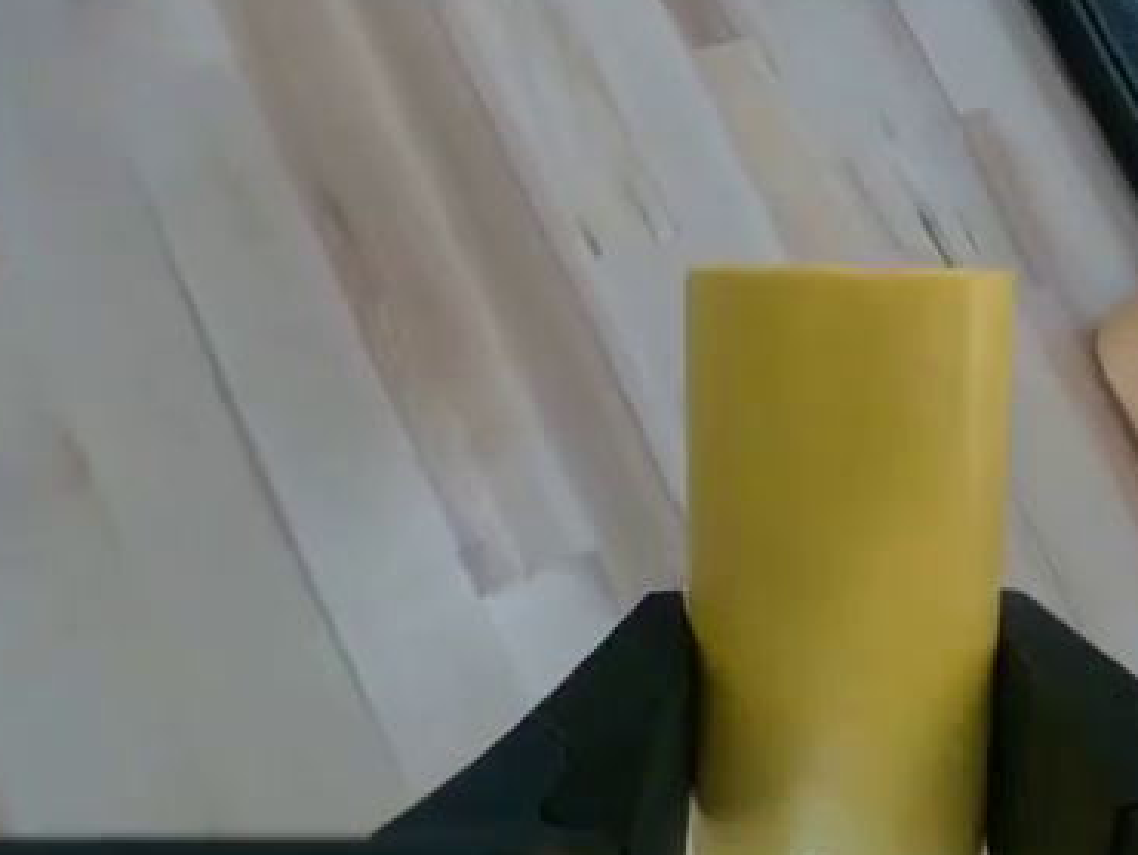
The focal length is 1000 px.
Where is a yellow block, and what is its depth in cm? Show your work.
Position in the image: (844, 576)
Edge pixels: (687, 604), (998, 604)
Apparent span = 998 - 687 = 311 px
True span ≈ 2.8 cm
Distance = focal length × true span / apparent span = 1000 × 2.8 / 311 = 9.0 cm
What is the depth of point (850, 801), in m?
0.087
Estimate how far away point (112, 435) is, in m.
0.279
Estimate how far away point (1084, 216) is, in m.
0.499
